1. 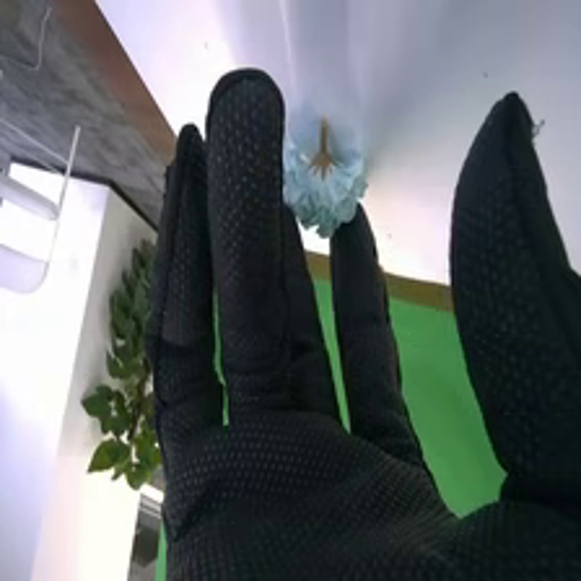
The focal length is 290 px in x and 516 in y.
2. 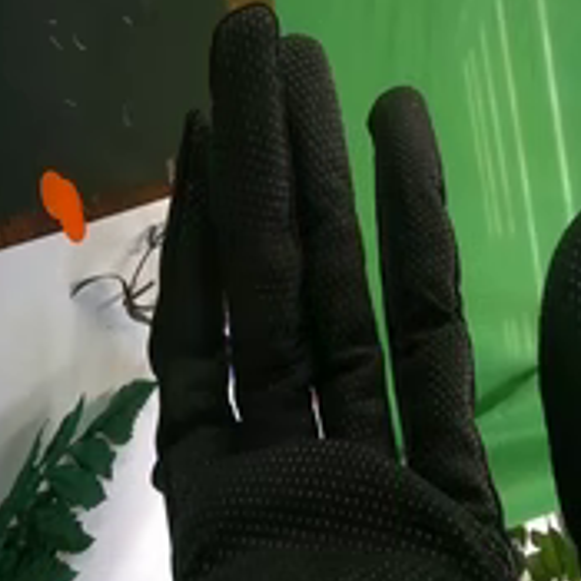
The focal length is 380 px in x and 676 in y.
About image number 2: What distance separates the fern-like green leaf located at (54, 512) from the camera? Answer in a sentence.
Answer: The z-distance from the camera to the fern-like green leaf located at (54, 512) is 0.15 meters.
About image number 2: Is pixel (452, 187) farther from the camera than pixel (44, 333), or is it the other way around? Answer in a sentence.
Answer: Between pixel (452, 187) and pixel (44, 333), the one lying at greater depth is pixel (452, 187).
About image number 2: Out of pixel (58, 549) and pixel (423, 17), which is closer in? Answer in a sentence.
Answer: Looking at pixel (58, 549) and pixel (423, 17), what sits nearer the lens is pixel (58, 549).
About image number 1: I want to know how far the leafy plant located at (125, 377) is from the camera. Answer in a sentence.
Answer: From where the picture was taken, the leafy plant located at (125, 377) is about 2.68 meters away.
